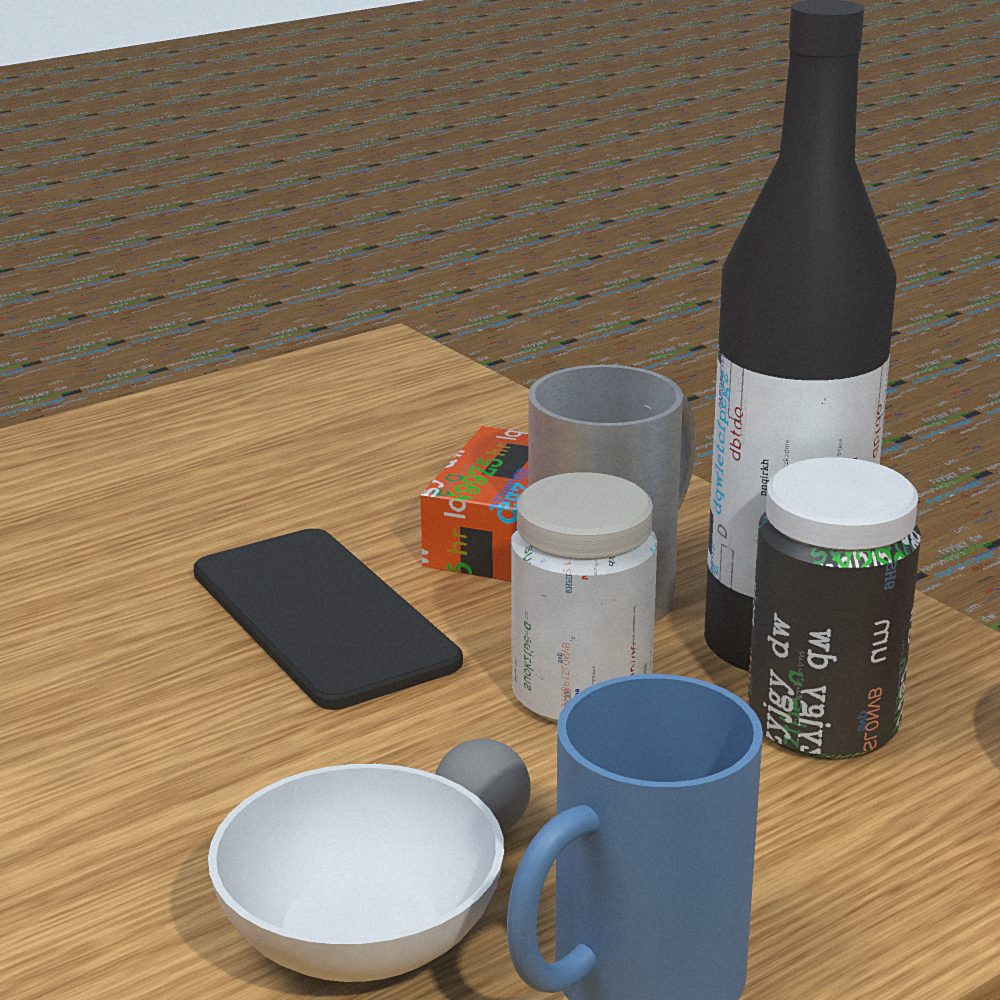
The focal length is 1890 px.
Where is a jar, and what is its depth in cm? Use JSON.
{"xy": [833, 606], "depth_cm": 78.2}
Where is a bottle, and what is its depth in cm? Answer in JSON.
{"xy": [797, 316], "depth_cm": 80.2}
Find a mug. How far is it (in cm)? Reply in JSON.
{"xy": [646, 845], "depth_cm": 63.3}
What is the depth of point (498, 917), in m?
0.727
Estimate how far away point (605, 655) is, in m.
0.824
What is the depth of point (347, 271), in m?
3.726
